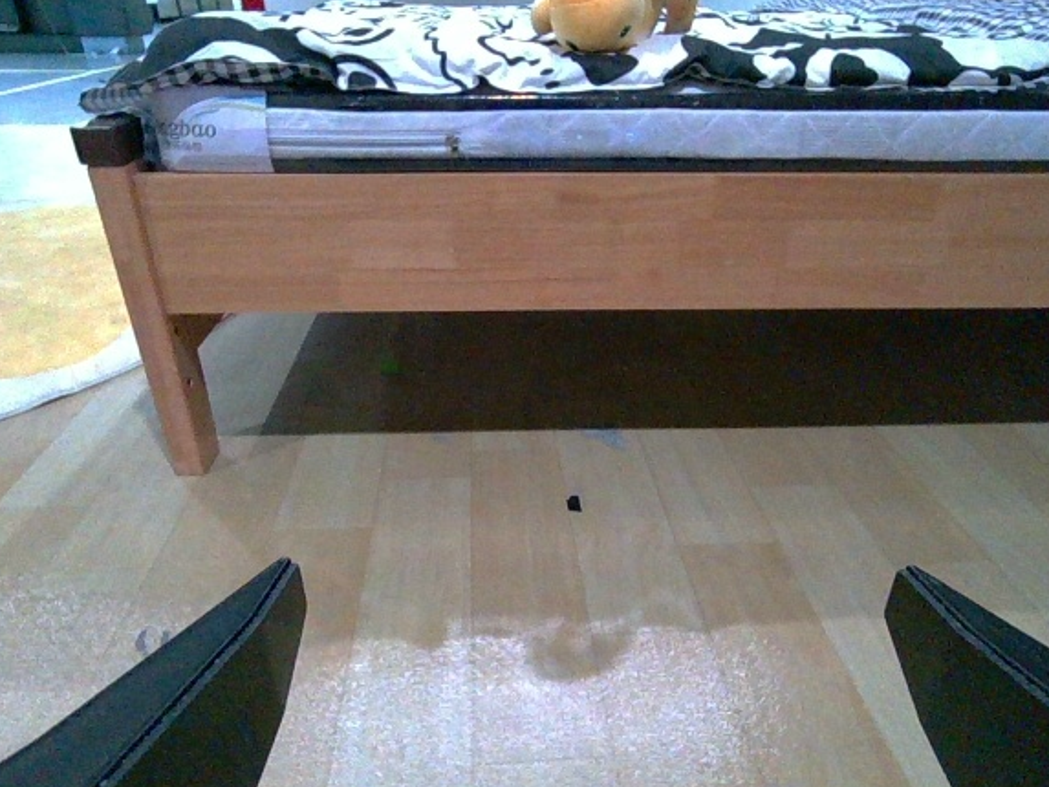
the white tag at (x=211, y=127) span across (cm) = 8.4
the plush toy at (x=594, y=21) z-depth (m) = 0.819
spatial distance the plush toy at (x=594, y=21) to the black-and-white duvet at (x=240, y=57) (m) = 0.388
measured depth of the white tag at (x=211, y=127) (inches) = 31.0
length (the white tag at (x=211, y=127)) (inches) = 4.8
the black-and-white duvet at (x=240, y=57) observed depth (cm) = 76.2
